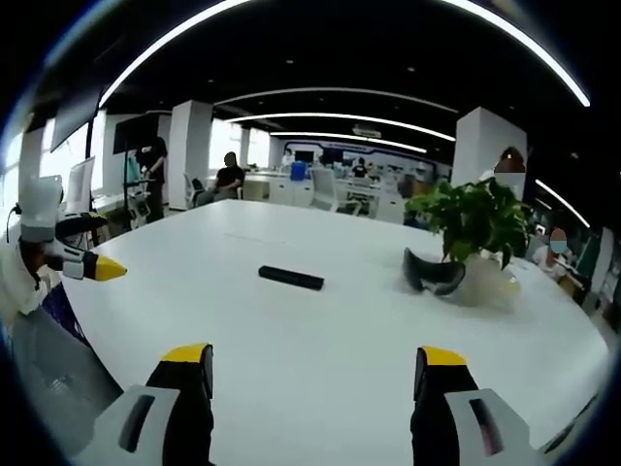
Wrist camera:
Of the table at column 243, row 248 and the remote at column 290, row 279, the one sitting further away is the table.
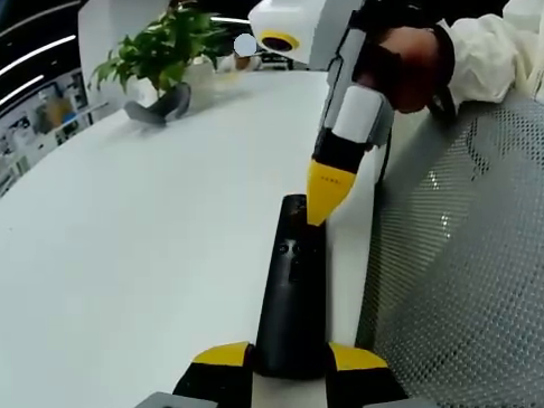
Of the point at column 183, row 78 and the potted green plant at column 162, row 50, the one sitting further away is the point at column 183, row 78.
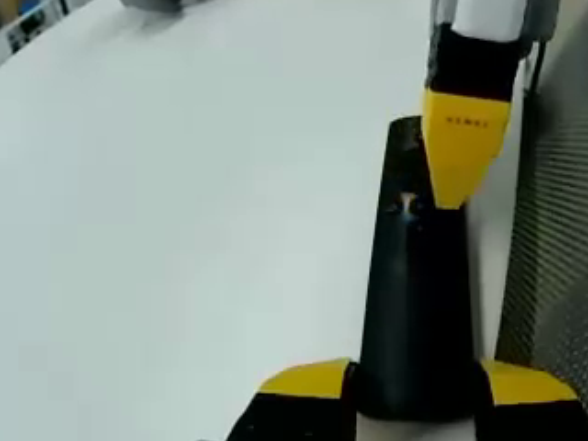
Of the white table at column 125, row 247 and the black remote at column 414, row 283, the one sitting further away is the white table.
